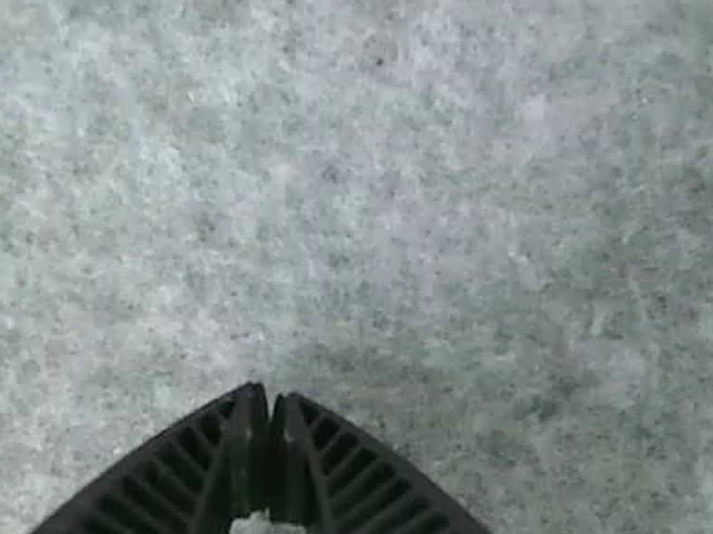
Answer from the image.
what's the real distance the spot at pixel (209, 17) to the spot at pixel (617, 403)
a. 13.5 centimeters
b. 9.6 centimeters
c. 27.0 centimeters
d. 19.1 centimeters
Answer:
b. 9.6 centimeters
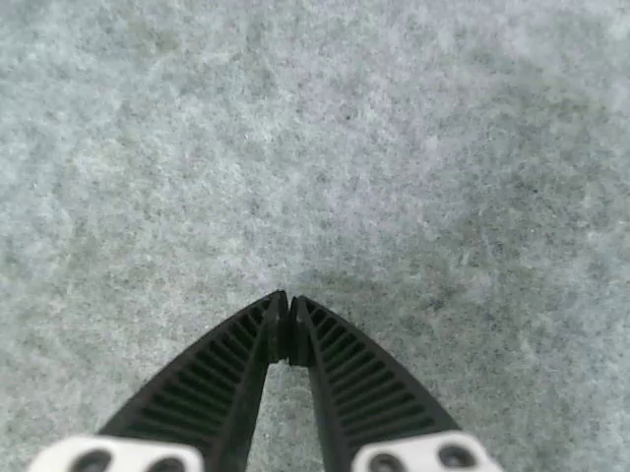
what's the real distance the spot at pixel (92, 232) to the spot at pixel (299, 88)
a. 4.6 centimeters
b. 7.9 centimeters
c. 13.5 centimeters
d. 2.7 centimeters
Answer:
b. 7.9 centimeters
